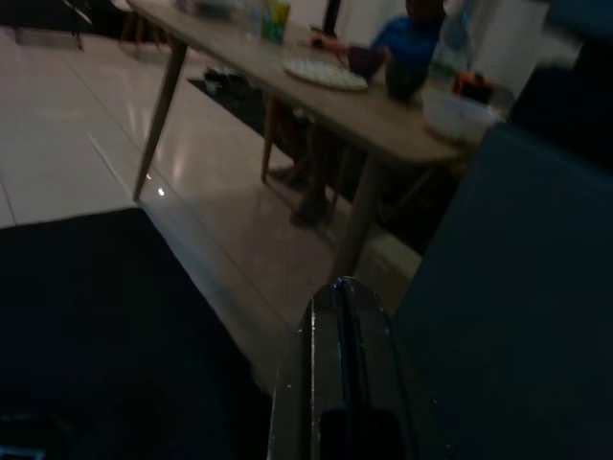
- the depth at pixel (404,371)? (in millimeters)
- 75 millimeters
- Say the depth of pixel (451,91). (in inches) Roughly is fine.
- 32 inches
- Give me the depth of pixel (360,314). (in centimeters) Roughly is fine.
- 9 centimeters
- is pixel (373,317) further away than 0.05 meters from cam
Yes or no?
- yes
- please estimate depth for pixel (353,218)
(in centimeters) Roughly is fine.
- 73 centimeters
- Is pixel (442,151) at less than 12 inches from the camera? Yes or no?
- no
